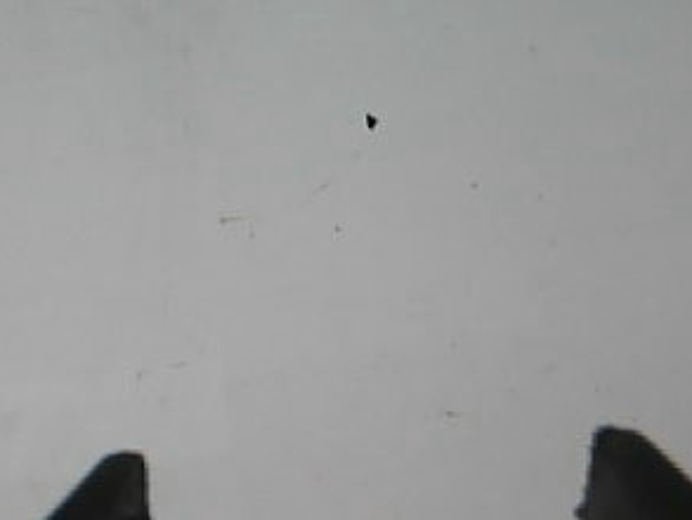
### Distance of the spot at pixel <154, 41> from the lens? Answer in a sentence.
The spot at pixel <154, 41> has a depth from the camera of 39.8 centimetres.

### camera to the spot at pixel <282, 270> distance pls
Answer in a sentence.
The camera depth at the spot at pixel <282, 270> is 37.1 centimetres.

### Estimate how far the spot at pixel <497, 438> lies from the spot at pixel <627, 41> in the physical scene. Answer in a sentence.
The real-world distance between the spot at pixel <627, 41> and the spot at pixel <497, 438> is approximately 14.3 centimetres.

